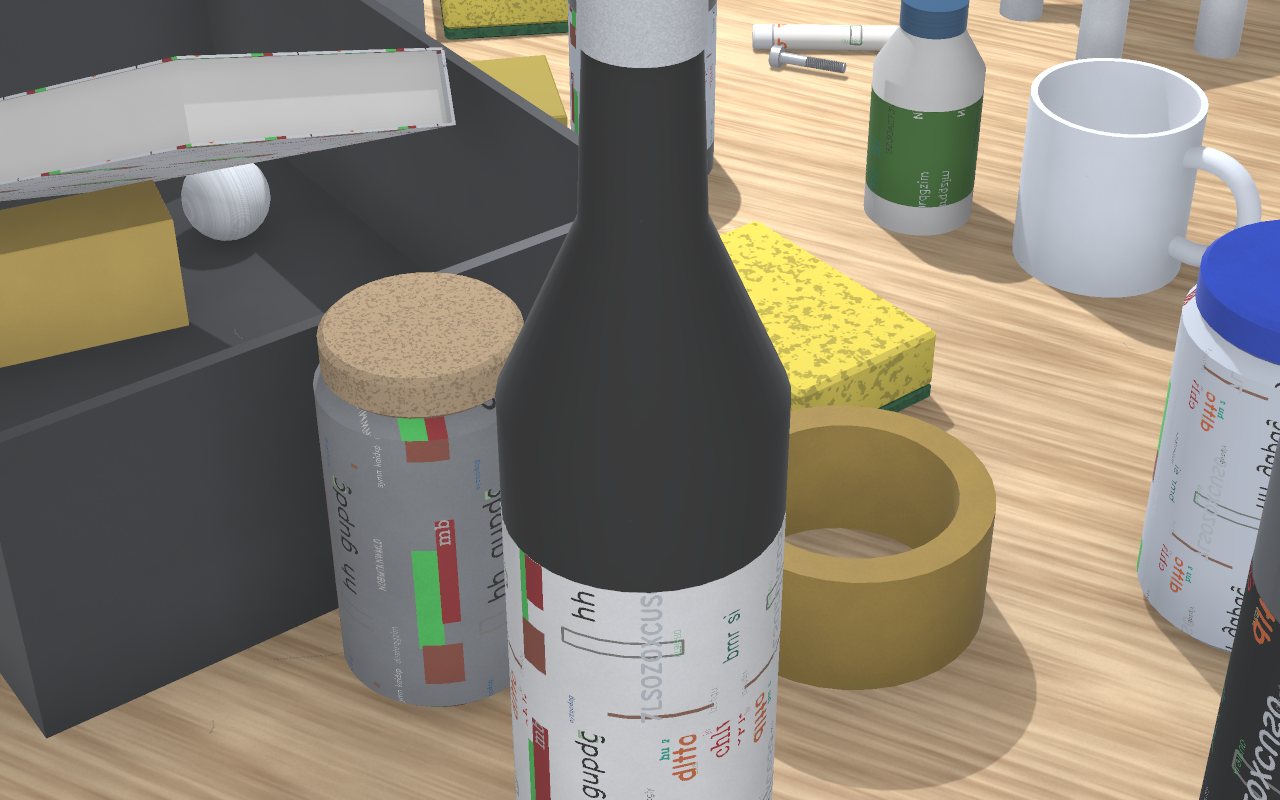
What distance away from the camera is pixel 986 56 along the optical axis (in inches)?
43.60

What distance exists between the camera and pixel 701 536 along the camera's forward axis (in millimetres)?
511

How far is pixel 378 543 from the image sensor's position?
654 mm

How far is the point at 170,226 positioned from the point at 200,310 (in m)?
0.052

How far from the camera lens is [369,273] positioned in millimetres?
922

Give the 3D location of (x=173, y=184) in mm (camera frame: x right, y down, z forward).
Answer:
(-224, -104, 989)

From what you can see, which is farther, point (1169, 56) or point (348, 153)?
point (1169, 56)

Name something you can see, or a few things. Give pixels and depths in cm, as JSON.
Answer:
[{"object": "bolt", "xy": [802, 60], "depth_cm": 108.8}, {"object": "ball", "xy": [226, 201], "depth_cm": 92.0}]

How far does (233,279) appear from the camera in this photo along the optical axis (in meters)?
0.918

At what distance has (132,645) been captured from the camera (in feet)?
2.267

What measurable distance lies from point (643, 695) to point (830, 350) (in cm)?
30.5

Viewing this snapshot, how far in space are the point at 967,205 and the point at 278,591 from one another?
39.9cm

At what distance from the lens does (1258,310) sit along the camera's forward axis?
65.0 cm

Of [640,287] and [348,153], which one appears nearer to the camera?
[640,287]

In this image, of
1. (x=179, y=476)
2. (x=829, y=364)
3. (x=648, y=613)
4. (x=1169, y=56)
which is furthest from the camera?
(x=1169, y=56)

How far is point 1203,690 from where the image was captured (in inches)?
27.75

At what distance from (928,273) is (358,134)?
0.285 m

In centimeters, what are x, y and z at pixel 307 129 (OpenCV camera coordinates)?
(-12.0, -9.8, 74.2)
